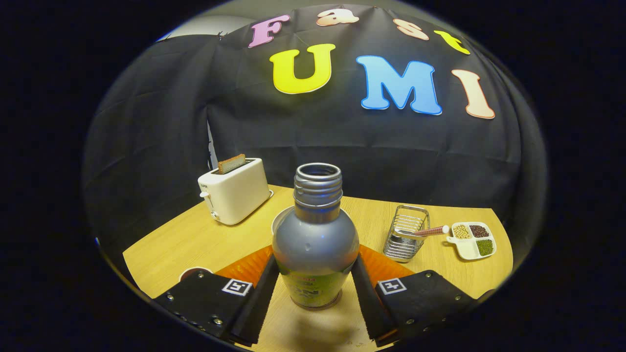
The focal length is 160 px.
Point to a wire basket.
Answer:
(406, 233)

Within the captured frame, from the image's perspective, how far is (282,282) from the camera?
23.9 centimetres

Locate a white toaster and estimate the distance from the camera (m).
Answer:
[234,191], 0.405 m

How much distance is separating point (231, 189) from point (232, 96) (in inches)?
27.84

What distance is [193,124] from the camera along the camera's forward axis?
0.729 meters

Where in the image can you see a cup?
(280,220)

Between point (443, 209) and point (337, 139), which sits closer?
point (443, 209)

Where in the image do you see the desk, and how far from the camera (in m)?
[196,239], 0.362 m

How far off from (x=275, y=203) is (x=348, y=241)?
45.7 cm

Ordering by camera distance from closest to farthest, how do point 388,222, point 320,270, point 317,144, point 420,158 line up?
1. point 320,270
2. point 388,222
3. point 420,158
4. point 317,144

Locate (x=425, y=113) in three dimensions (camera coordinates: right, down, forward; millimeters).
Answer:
(407, -301, 451)

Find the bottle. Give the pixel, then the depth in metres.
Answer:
(315, 244), 0.090 metres

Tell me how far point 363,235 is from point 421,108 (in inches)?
21.76

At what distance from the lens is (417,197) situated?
0.588 m

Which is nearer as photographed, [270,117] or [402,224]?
[402,224]

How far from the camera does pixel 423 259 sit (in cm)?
24.8

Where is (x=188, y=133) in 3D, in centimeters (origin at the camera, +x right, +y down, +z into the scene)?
(-80.9, -35.3, 71.0)

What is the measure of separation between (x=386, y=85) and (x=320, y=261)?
66.1cm

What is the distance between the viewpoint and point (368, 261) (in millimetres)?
106

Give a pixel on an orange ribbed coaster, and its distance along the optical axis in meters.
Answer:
(386,266), 0.094 meters

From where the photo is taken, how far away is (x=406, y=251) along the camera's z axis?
24.2 centimetres

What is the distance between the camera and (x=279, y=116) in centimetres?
65.6

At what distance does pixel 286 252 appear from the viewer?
94mm
